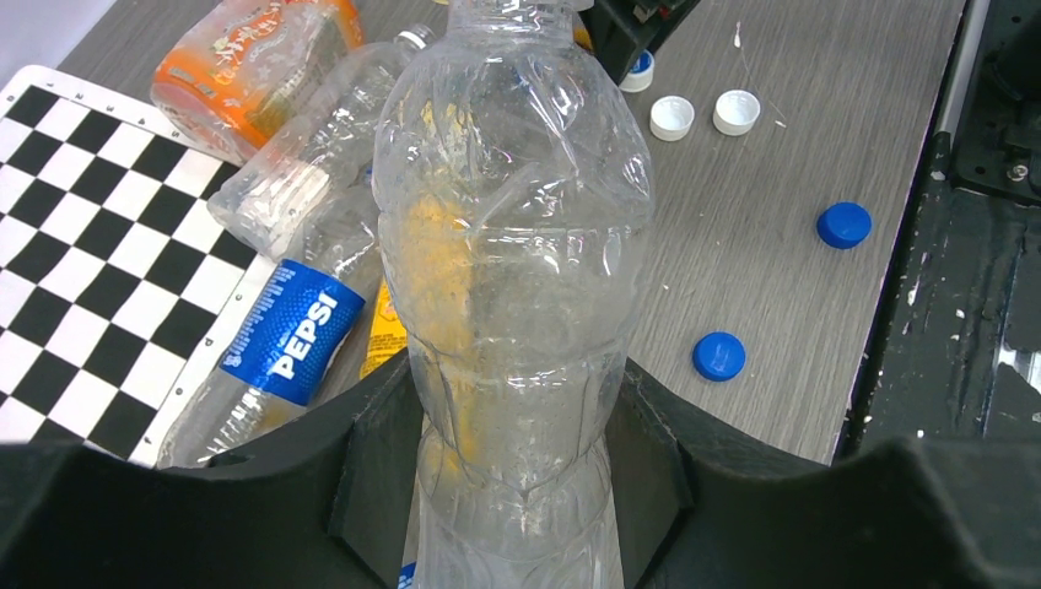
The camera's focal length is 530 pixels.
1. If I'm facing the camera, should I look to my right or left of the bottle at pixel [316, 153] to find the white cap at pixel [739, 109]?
left
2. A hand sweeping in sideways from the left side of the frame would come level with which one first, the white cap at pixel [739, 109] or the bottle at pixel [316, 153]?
the bottle
